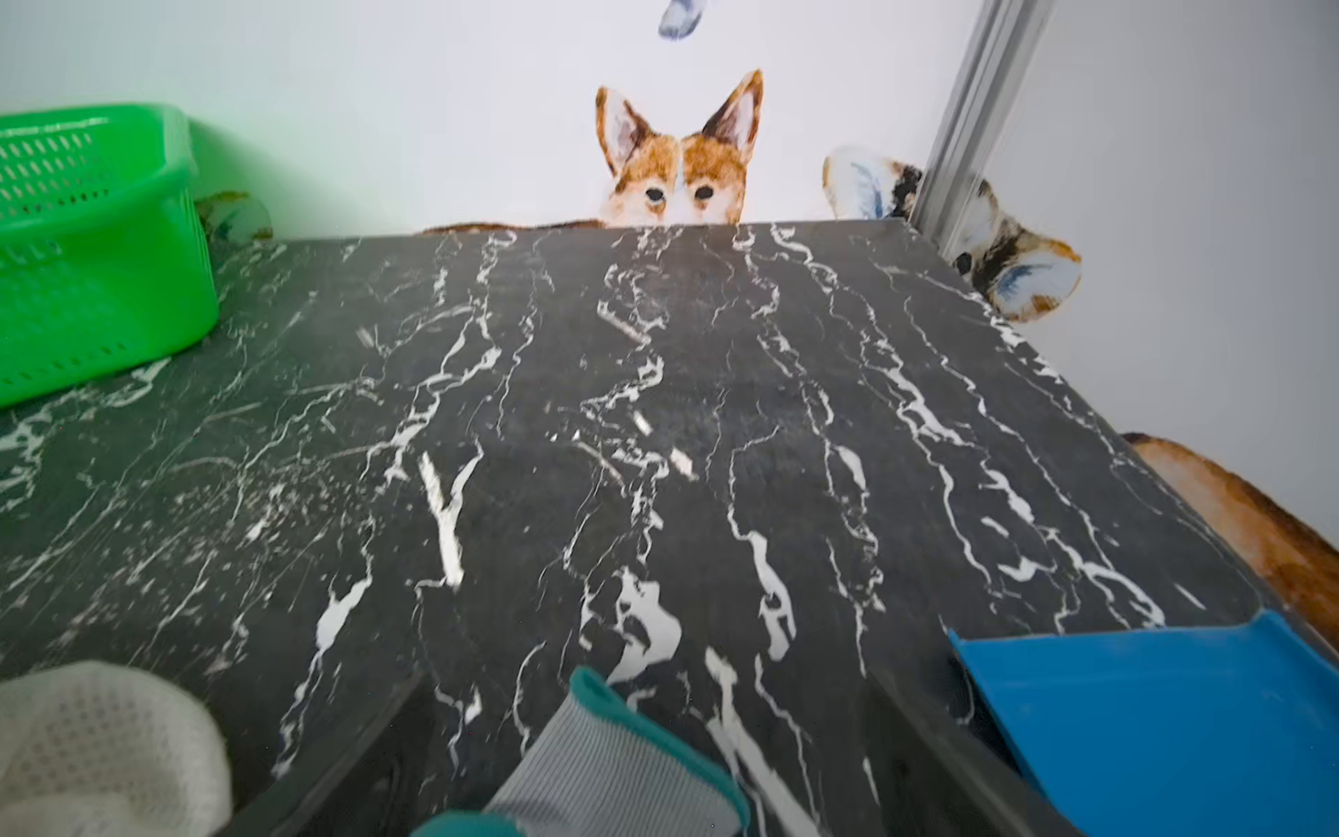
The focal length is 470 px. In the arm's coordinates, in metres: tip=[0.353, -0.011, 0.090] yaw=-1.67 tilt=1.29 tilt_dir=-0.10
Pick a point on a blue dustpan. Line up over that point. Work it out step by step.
Blue dustpan: at (1159, 717)
Spot straight below the gripper: (655, 786)
Offset right in the picture: about 0.169 m
Offset up in the picture: about 0.019 m
Picture right, in the arm's axes = (cos(yaw), sin(yaw)) = (cos(-1.67), sin(-1.67)) = (-0.099, -0.995)
Picture up, in the arm's axes = (-sin(yaw), cos(yaw)) = (0.995, -0.099)
Move = offset right * picture right + offset up * picture up = 0.169 * (-0.099, -0.995) + 0.019 * (0.995, -0.099) = (0.002, -0.170) m
New position = tip + move = (0.353, -0.011) + (0.002, -0.170) = (0.355, -0.181) m
Length of the move = sqrt(0.002^2 + (-0.170)^2) = 0.170 m
Lined up to begin with (within 0.02 m)? 0.170 >= 0.02, so no
